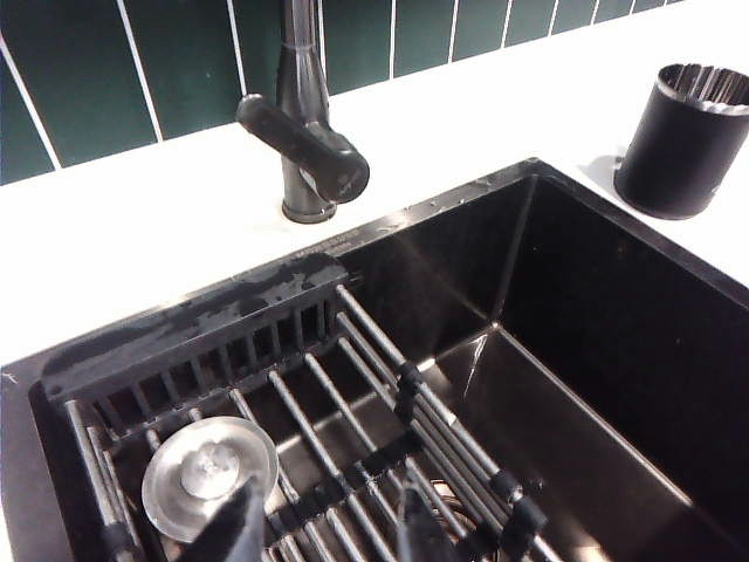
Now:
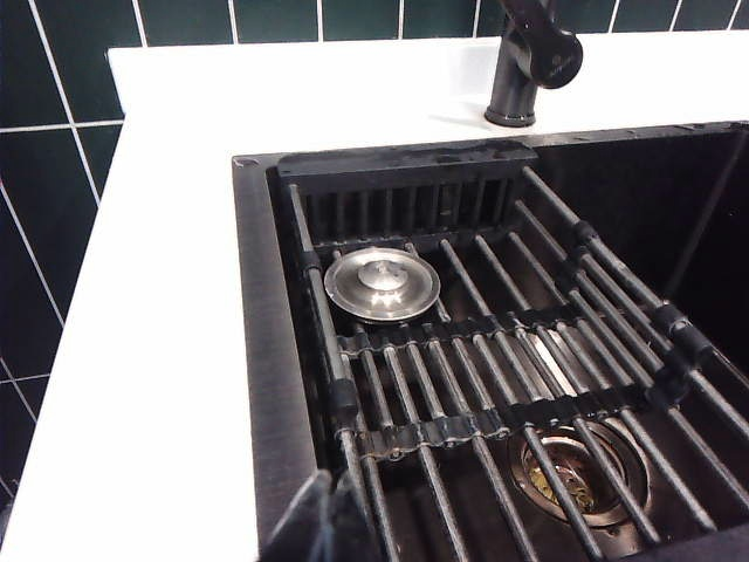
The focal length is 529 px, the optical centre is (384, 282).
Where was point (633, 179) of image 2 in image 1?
[444, 245]
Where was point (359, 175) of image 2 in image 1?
[152, 361]
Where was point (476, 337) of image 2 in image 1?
[329, 513]
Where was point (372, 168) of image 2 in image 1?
[165, 348]
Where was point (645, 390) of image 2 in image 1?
[497, 538]
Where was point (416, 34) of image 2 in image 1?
[179, 131]
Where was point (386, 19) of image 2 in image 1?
[136, 125]
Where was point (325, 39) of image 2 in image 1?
[65, 165]
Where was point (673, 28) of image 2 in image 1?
[452, 59]
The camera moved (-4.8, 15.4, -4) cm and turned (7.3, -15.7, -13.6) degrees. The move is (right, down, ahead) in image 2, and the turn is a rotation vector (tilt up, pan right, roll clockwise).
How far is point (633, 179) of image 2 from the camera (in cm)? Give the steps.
Same point in image 1: (444, 245)
Lens distortion: small
Corrected for the turn = (444, 245) rotated by (-7.3, 15.7, 13.6) degrees = (598, 346)
Shift in y = 346 - 179 = 167 px
Pixels from centre = 346 - 282 = 64 px
Depth = (focal length * move down - pixels from centre * move ahead) / shift = (529 * 15.4 - 64 * (-4)) / 167 = (8146.6 - (-256)) / 167 = 8402.6 / 167 = 50.3 cm
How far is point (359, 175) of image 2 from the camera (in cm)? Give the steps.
Same point in image 1: (152, 361)
Lens distortion: small
Corrected for the turn = (152, 361) rotated by (-7.3, 15.7, 13.6) degrees = (287, 385)
Shift in y = 385 - 175 = 210 px
Pixels from centre = 385 - 282 = 103 px
Depth = (focal length * move down - pixels from centre * move ahead) / shift = (529 * 15.4 - 103 * (-4)) / 210 = (8146.6 - (-412)) / 210 = 8558.6 / 210 = 40.8 cm
